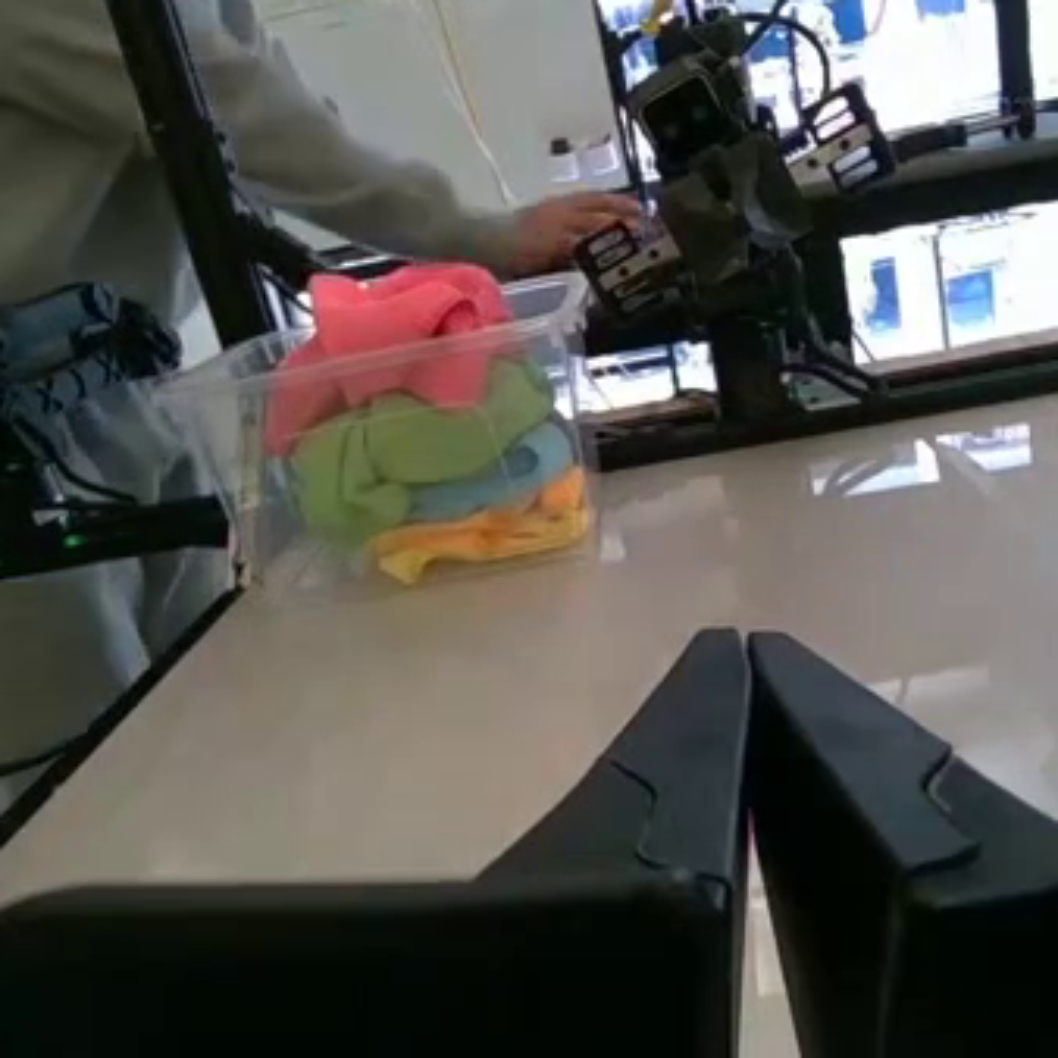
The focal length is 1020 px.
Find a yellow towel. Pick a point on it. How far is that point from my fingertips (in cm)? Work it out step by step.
Where the fingertips would meet: at (756, 672), depth: about 10.9 cm
Yellow towel: at (496, 536), depth: about 64.3 cm
Ahead = object depth - fingertip depth = 64.3 - 10.9 = 53.4 cm
Right of the fingertips: about -11.3 cm
Down from the fingertips: about 0.5 cm
Straight-line distance = sqrt(ahead^2 + right^2 + down^2) = sqrt(53.4^2 + (-11.3)^2 + 0.5^2) = 54.6 cm
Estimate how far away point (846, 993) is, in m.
0.071
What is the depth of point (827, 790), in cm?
7.1
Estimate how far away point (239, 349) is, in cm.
70.9
